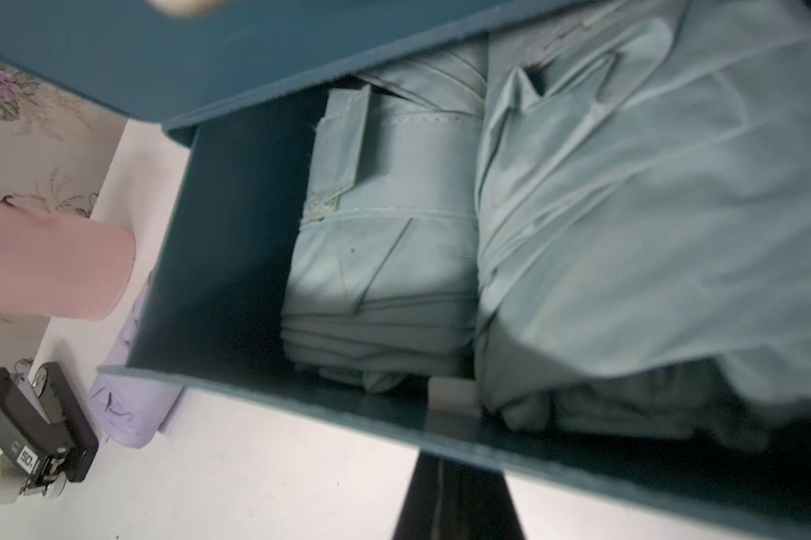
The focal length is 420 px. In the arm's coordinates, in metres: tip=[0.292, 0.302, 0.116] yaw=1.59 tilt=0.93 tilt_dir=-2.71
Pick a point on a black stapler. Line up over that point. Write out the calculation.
Black stapler: at (52, 444)
Spot straight below the gripper: (564, 422)
Gap right in the picture ≈ -0.406 m
Gap up in the picture ≈ -0.030 m
Picture right, in the arm's axes = (cos(yaw), sin(yaw)) = (cos(1.59), sin(1.59)) = (-0.019, 1.000)
Picture up, in the arm's axes = (-sin(yaw), cos(yaw)) = (-1.000, -0.019)
Move = gap right × picture right + gap up × picture up = -0.406 × (-0.019, 1.000) + (-0.030) × (-1.000, -0.019) = (0.038, -0.405) m
Target = tip + move = (0.292, 0.302) + (0.038, -0.405) = (0.330, -0.103) m
Length of the move = √(0.038² + (-0.405)²) = 0.407 m
Lined up already (within 0.02 m)? 0.407 ≥ 0.02, so no
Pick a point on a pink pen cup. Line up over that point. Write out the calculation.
Pink pen cup: at (40, 262)
Spot straight below the gripper: (564, 422)
Gap right in the picture ≈ -0.409 m
Gap up in the picture ≈ 0.100 m
Picture right, in the arm's axes = (cos(yaw), sin(yaw)) = (cos(1.59), sin(1.59)) = (-0.019, 1.000)
Picture up, in the arm's axes = (-sin(yaw), cos(yaw)) = (-1.000, -0.019)
Move = gap right × picture right + gap up × picture up = -0.409 × (-0.019, 1.000) + 0.100 × (-1.000, -0.019) = (-0.092, -0.411) m
Target = tip + move = (0.292, 0.302) + (-0.092, -0.411) = (0.200, -0.109) m
Length of the move = √((-0.092)² + (-0.411)²) = 0.421 m
Lined up already (within 0.02 m)? 0.421 ≥ 0.02, so no
